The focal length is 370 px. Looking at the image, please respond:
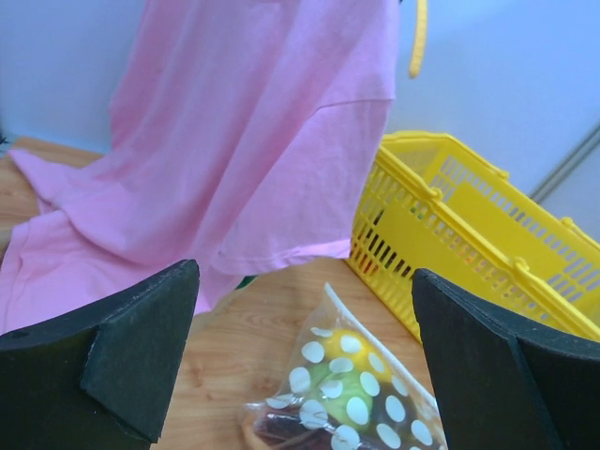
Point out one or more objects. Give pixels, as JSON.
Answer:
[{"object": "zipper", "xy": [375, 338]}]

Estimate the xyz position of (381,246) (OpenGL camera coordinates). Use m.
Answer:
(0.132, -0.031, -0.641)

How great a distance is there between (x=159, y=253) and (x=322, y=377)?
253 millimetres

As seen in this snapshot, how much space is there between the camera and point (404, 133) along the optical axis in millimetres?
674

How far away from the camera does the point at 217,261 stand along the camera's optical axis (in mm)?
372

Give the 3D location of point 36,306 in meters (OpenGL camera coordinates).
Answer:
(-0.315, -0.091, -0.423)

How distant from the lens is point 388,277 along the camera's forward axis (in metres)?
0.64

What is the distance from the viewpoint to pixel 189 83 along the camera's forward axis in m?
0.43

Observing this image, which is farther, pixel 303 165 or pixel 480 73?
pixel 480 73

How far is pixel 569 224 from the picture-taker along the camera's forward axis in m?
0.67

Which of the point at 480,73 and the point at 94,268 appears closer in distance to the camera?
the point at 94,268

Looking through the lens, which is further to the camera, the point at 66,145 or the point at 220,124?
the point at 66,145

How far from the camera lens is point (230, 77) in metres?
0.37

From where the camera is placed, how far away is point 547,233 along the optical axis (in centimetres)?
69.3

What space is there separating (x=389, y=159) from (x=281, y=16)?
0.987ft

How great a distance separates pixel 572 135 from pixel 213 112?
882 mm

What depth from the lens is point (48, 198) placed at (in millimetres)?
531

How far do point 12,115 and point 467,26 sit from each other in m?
0.82
